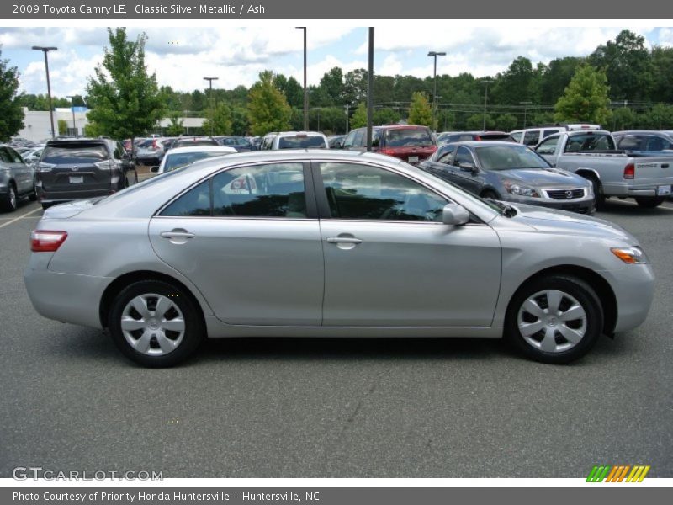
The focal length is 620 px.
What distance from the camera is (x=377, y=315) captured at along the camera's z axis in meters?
4.70

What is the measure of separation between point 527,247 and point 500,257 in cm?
23

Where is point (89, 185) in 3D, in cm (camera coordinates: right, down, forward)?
(-568, -154, 1416)

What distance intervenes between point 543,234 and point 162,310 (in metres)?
2.97

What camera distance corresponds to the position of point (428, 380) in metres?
4.52

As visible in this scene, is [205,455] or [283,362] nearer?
[205,455]

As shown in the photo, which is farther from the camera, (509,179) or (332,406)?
(509,179)

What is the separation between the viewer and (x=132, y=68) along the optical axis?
88.2 feet

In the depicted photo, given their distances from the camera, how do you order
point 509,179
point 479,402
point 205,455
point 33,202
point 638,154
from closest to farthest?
point 205,455 → point 479,402 → point 509,179 → point 638,154 → point 33,202

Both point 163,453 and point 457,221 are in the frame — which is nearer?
point 163,453

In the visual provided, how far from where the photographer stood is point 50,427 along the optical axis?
3.84 m

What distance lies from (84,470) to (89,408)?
0.81 metres

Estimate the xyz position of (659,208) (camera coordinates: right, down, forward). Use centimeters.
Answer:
(774, -106, 1475)

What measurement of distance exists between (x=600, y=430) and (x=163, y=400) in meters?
2.83

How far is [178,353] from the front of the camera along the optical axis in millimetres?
4762

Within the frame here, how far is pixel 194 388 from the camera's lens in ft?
14.5

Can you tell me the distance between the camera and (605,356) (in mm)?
4992

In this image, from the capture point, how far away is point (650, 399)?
13.7 ft

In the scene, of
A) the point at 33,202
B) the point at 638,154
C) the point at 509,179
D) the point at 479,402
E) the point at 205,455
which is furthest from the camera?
the point at 33,202

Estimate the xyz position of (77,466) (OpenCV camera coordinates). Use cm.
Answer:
(-143, 118, 339)

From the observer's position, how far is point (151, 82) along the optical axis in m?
27.4

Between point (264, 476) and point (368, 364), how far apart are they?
1713 mm

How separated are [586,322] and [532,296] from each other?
452mm
